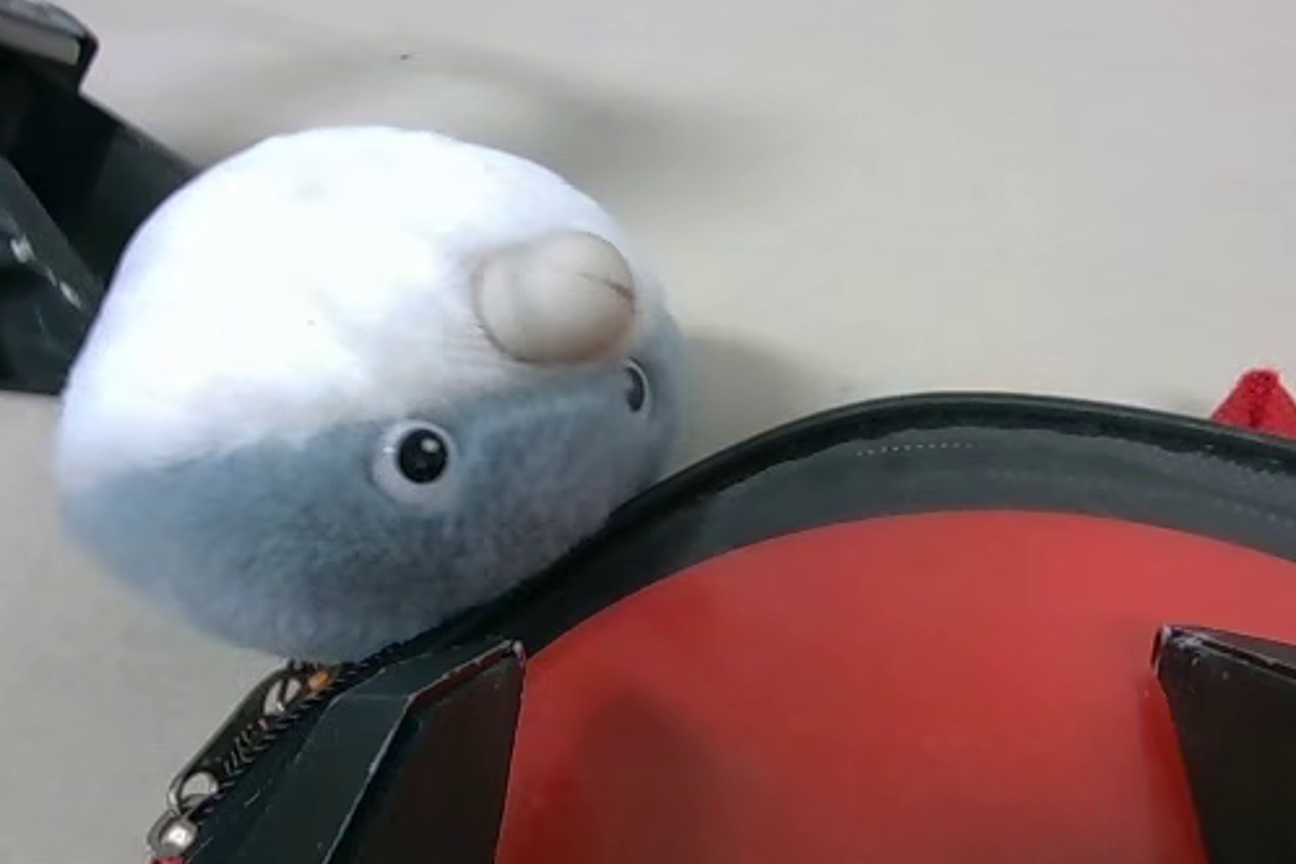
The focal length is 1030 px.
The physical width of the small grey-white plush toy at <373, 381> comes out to 76 millimetres.
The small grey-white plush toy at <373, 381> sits 114 millimetres from the camera.
